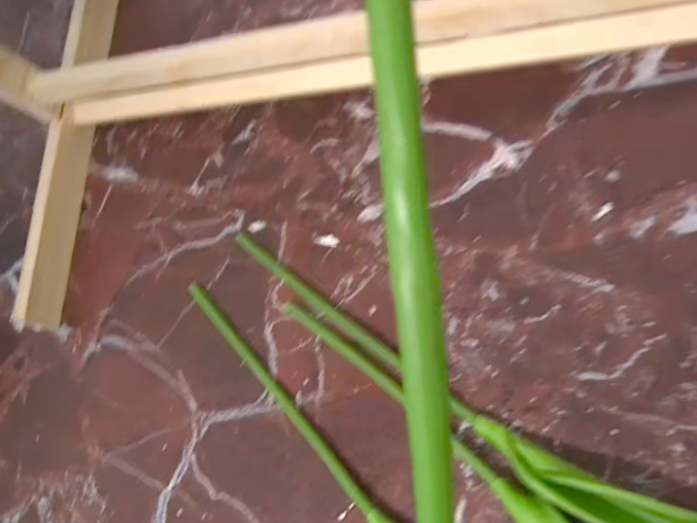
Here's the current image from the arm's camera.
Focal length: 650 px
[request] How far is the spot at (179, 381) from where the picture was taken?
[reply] 386 millimeters
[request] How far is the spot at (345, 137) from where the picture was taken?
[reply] 366 millimeters
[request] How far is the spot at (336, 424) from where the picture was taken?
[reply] 321 millimeters
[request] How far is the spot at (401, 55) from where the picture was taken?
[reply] 68 millimeters
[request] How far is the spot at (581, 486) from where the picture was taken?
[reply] 236 millimeters
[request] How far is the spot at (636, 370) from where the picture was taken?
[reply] 251 millimeters
